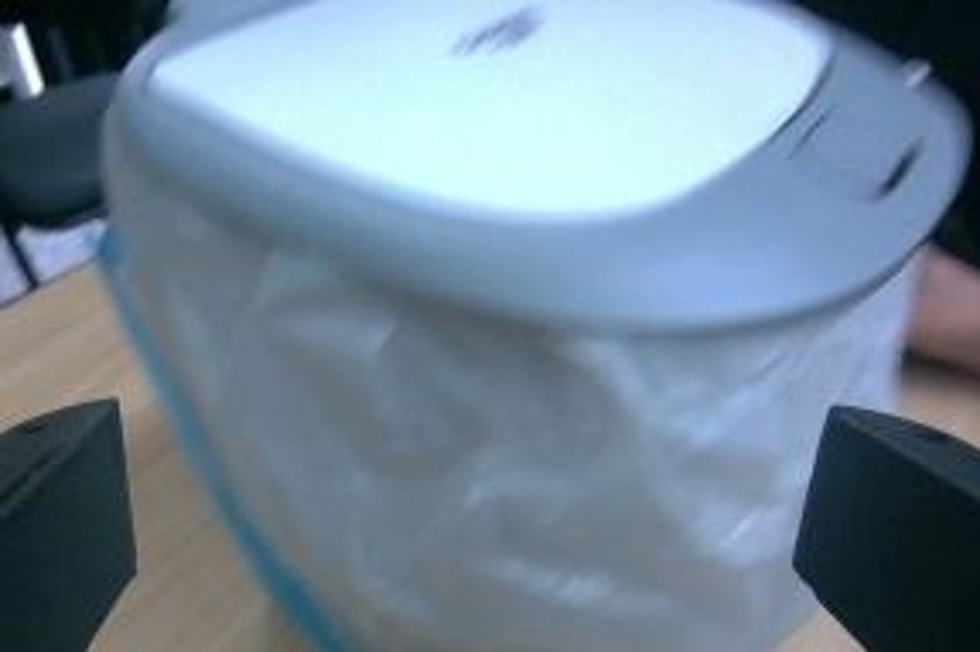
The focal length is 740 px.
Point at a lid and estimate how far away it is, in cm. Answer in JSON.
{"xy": [715, 196], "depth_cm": 14.8}
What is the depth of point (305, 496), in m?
0.19
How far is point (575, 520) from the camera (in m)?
0.16
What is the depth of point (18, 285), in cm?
138.3
